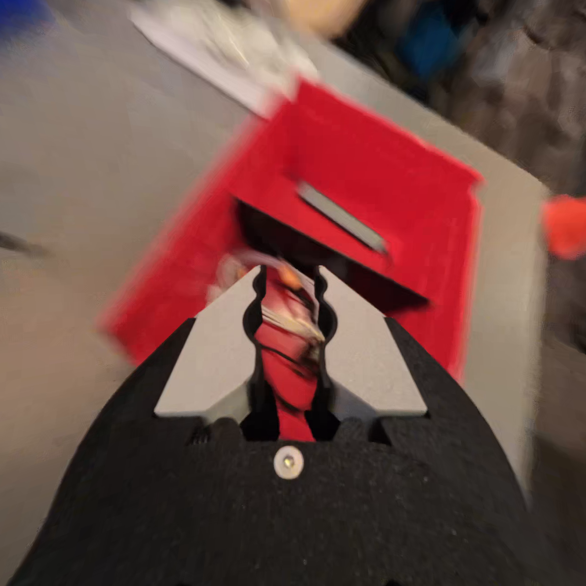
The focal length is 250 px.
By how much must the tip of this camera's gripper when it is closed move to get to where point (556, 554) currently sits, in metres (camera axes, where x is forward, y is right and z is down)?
(0.720, 0.936, 0.942)

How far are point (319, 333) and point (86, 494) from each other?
8.71 inches

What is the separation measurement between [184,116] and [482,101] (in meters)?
2.411

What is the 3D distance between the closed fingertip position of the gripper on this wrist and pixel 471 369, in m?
0.272

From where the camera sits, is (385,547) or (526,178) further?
(526,178)

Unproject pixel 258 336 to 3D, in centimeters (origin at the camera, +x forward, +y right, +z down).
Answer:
(25.0, -3.6, 4.4)

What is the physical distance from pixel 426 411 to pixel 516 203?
0.521m

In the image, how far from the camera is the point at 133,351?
0.165 metres

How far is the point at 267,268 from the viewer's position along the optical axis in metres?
0.276

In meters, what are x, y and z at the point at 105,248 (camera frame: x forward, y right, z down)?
(0.248, -0.189, -0.045)

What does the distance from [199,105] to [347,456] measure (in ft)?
1.389

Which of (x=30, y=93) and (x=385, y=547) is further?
(x=30, y=93)

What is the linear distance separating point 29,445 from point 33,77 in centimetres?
39.7

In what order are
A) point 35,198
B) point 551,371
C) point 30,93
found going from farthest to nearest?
point 551,371, point 30,93, point 35,198

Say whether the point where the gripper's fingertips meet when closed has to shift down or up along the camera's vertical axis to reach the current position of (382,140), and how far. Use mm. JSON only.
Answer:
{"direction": "up", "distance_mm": 143}

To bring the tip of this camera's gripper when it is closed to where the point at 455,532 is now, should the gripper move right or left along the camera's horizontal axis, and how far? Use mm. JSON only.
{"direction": "right", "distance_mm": 28}

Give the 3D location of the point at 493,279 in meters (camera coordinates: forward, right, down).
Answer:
(0.345, 0.282, -0.019)

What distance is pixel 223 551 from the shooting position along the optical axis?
0.129 ft

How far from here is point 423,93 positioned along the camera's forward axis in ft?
5.155

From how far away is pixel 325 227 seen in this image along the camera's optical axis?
0.312 m

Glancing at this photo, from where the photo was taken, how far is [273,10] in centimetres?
23.6

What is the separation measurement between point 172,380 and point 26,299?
25.3cm

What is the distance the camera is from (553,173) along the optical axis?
167.6cm

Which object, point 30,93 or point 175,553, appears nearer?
point 175,553

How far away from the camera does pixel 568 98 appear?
82.80 inches

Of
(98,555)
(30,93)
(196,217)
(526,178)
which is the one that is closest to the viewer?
(98,555)

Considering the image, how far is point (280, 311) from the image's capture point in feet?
0.864
